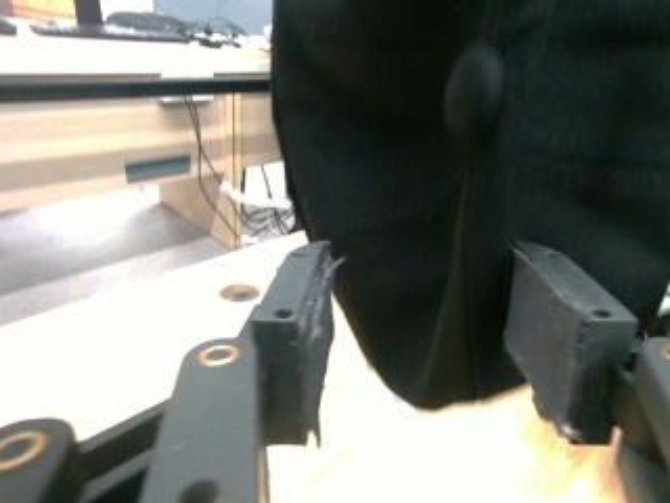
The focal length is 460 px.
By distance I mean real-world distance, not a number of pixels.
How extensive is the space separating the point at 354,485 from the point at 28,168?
1302 millimetres

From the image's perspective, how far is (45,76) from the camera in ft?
3.343

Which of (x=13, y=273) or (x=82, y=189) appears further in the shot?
(x=13, y=273)

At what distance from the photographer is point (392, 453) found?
37.0 cm

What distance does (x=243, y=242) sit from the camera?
1781 millimetres

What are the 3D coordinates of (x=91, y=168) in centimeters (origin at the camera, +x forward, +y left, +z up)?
(137.9, 70.5, 24.1)

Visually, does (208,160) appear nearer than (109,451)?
No

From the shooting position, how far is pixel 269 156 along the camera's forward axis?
5.906 feet

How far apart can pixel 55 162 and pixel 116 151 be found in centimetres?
16.2

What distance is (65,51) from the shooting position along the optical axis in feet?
4.091

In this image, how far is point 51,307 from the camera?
141.5 centimetres

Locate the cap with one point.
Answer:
[516, 158]

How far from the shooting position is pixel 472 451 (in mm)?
375

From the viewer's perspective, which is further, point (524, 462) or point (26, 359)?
point (26, 359)

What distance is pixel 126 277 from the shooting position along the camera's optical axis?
1572 millimetres

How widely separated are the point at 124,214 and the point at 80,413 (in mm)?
1749

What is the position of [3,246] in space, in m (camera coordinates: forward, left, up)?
(1.680, 1.154, 0.018)

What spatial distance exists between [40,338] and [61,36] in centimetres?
127.1
